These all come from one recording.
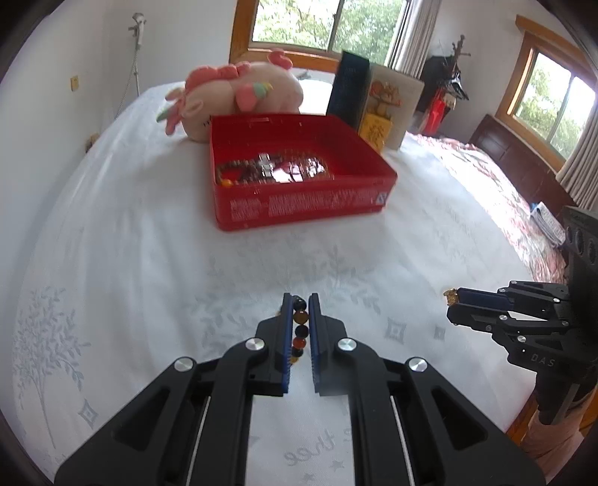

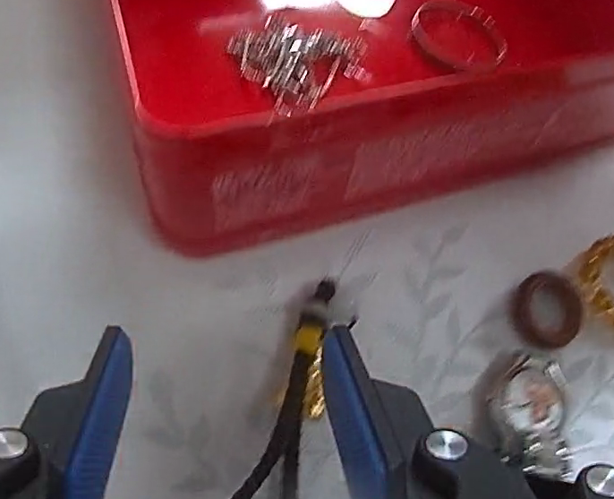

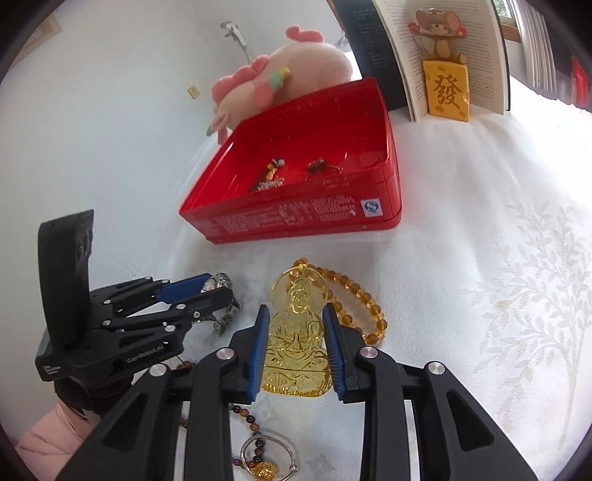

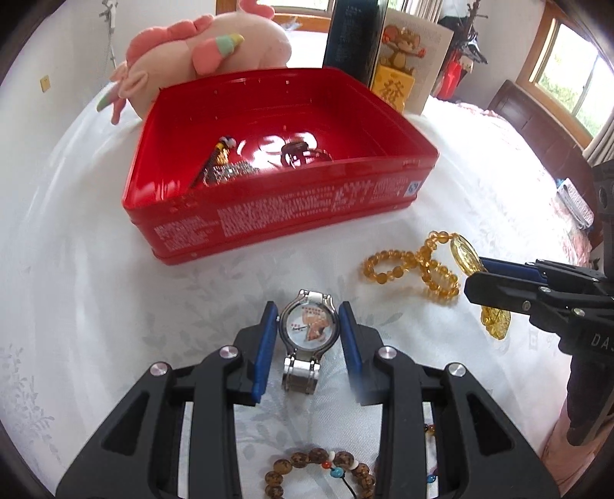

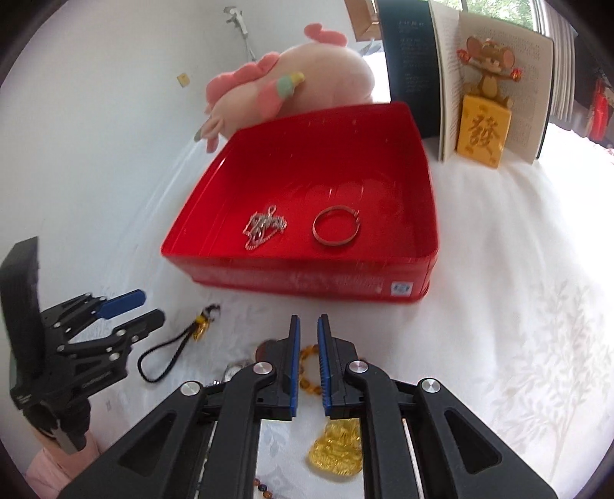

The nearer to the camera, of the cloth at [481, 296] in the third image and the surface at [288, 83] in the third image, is the cloth at [481, 296] in the third image.
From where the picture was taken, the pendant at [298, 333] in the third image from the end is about 11.9cm away.
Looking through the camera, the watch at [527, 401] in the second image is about 17.2cm away.
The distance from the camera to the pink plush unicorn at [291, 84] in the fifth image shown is 25.5cm.
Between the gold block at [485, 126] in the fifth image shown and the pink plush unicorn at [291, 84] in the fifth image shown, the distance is 26.1cm.
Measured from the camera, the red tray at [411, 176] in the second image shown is 18.7cm away.
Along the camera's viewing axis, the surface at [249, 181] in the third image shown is 34.9cm out.
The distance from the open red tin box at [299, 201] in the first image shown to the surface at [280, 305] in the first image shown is 12.4cm.
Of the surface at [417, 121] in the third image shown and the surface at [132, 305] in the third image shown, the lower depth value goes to the surface at [132, 305] in the third image shown.
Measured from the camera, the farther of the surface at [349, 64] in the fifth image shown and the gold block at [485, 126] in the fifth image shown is the surface at [349, 64] in the fifth image shown.
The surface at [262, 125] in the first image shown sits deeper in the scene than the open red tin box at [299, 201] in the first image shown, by 12.3cm.
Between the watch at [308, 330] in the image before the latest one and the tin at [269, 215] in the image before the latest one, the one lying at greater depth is the tin.
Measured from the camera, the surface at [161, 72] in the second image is 22.6cm away.
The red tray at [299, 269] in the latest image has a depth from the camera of 16.4cm.
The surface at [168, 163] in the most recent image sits 107.4cm from the camera.
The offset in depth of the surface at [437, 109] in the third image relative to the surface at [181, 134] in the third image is -91.3cm.
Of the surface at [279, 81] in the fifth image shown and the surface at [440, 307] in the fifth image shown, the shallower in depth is the surface at [440, 307] in the fifth image shown.
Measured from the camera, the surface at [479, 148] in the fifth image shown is 22.0cm away.
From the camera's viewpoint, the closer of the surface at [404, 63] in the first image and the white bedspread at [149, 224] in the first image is the white bedspread at [149, 224] in the first image.
